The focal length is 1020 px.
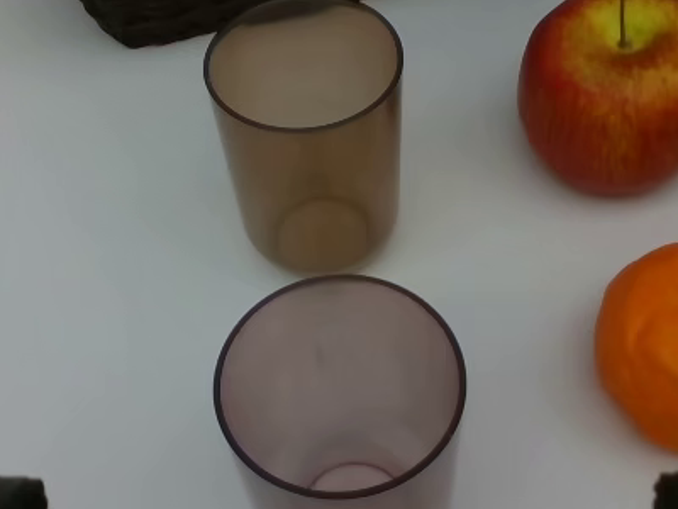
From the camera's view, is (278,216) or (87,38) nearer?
(278,216)

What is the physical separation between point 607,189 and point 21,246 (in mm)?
252

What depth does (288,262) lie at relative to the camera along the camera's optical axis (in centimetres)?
42.9

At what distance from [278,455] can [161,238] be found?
13.6 cm

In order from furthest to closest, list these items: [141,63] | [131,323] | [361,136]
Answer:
[141,63] > [131,323] > [361,136]

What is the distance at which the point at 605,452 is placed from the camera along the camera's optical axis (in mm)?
393

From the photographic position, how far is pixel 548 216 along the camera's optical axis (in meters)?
0.46

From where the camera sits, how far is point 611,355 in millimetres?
374

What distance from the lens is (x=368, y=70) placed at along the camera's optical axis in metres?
0.39

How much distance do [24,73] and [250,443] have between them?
273 millimetres

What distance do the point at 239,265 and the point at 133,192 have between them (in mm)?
64

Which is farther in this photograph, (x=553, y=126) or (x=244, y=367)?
(x=553, y=126)

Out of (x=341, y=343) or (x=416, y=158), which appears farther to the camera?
(x=416, y=158)

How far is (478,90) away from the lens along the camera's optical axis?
50.2 centimetres

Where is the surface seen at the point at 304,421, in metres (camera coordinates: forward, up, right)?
(0.357, -0.058, -0.012)

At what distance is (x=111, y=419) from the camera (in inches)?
15.52

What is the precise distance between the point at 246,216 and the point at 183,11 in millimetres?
137

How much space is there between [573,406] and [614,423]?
0.02m

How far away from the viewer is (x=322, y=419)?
0.36m

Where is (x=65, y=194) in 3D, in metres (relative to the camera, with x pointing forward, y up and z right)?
(0.459, 0.027, -0.122)

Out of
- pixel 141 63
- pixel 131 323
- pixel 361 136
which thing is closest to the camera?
pixel 361 136

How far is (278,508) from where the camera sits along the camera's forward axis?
0.977 feet

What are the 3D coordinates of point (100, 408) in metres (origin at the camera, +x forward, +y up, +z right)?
(0.397, -0.059, -0.092)
